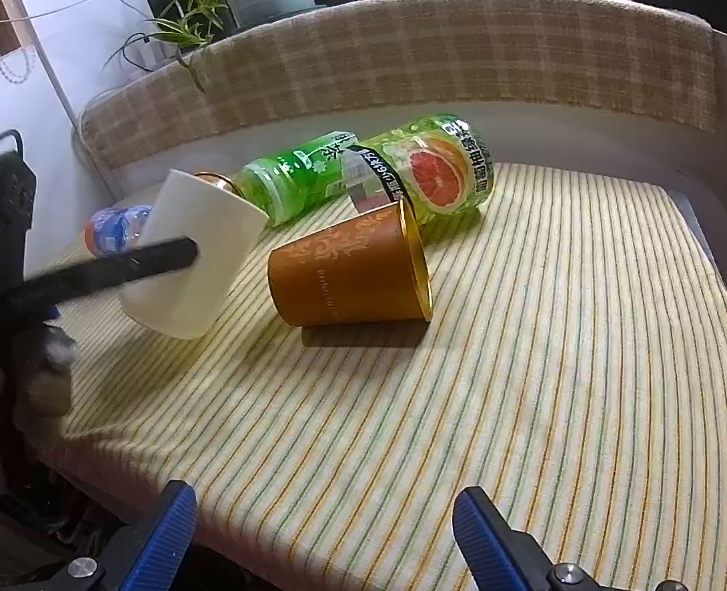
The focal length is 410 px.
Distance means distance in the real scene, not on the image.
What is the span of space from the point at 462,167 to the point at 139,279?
233mm

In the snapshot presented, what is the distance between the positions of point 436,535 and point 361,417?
0.246ft

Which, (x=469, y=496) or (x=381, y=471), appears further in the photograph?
(x=381, y=471)

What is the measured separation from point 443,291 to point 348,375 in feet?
0.293

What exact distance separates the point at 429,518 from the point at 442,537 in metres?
0.010

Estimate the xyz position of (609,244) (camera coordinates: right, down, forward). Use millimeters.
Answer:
(195, -49, 284)

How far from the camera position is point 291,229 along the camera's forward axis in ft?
1.239

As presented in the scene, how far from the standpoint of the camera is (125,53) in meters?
0.655

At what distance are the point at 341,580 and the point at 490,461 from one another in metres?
0.087

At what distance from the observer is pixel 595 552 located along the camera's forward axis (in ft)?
0.420

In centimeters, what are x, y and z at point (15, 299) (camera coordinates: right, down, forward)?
(-16.2, -0.7, 14.3)

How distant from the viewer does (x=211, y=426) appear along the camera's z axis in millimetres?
217

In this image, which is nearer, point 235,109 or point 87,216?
point 235,109

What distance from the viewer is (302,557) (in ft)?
0.507

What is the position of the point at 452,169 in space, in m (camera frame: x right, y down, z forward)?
(0.067, -0.096, 0.293)

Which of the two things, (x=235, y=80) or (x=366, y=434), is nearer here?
(x=366, y=434)

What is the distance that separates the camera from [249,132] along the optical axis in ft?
1.782

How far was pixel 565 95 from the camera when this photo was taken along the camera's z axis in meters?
0.369

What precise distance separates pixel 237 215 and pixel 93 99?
0.677 metres

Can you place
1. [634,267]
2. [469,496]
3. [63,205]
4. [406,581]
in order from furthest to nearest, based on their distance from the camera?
[63,205]
[634,267]
[406,581]
[469,496]

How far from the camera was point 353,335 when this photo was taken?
0.830ft

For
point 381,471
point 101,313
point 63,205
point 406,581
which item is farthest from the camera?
point 63,205

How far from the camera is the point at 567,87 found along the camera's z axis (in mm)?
362
